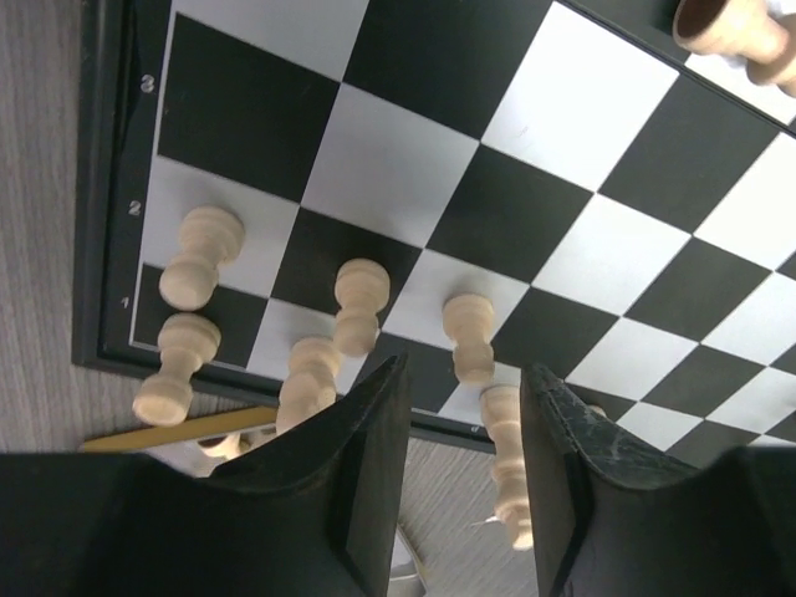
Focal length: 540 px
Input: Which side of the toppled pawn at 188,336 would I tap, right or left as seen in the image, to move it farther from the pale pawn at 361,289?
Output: Right
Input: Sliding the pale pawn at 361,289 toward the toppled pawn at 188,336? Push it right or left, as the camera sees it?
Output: Left
